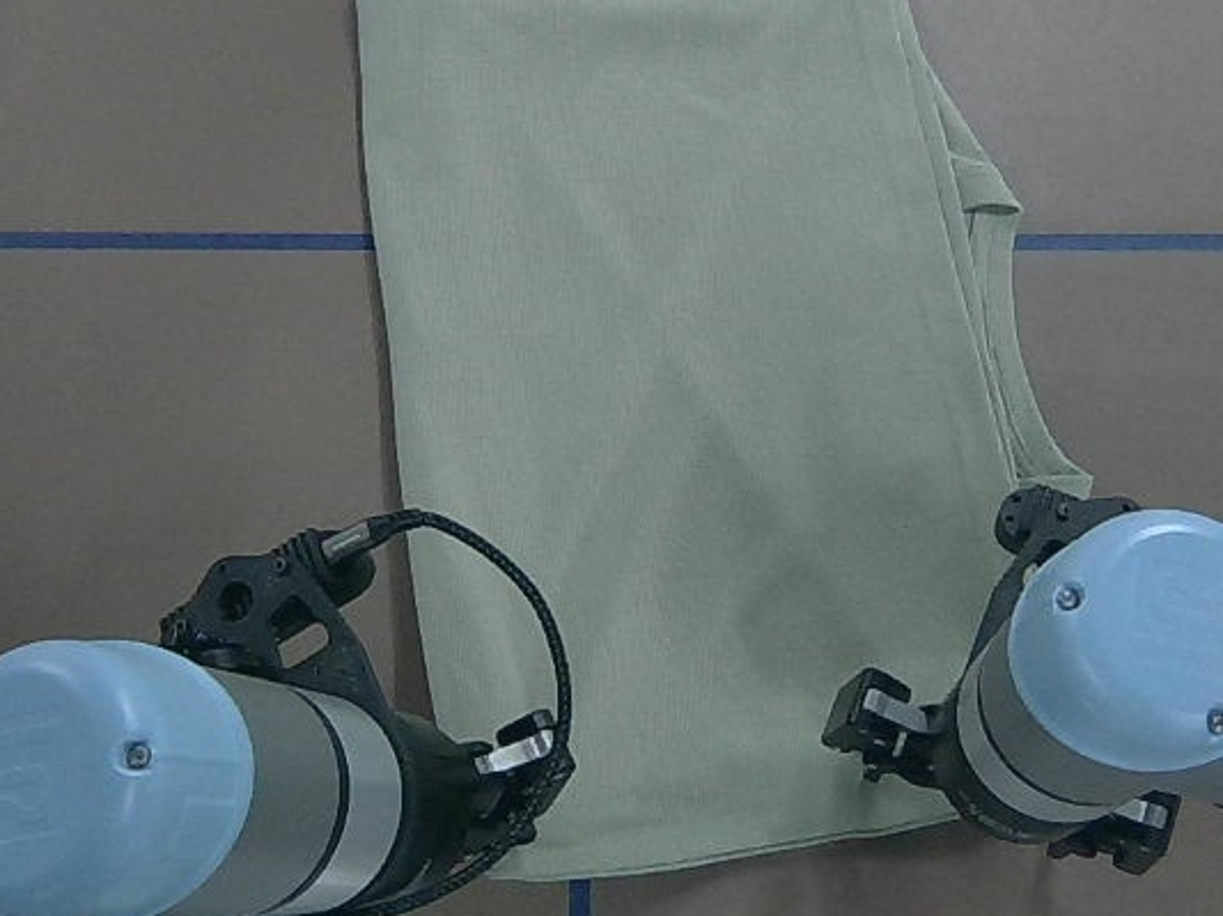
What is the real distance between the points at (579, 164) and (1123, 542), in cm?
49.5
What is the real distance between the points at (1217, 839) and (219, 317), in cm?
58.7
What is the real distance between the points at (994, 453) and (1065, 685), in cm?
36.3
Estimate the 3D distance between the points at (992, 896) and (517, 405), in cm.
34.4
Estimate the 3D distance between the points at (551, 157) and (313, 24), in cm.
17.0
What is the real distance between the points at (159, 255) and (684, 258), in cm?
29.2
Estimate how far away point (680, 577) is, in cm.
82.8
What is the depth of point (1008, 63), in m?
0.93
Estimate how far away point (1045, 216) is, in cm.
90.3
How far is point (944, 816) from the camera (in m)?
0.79
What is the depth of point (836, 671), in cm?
81.2
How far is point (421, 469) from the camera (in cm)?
81.7
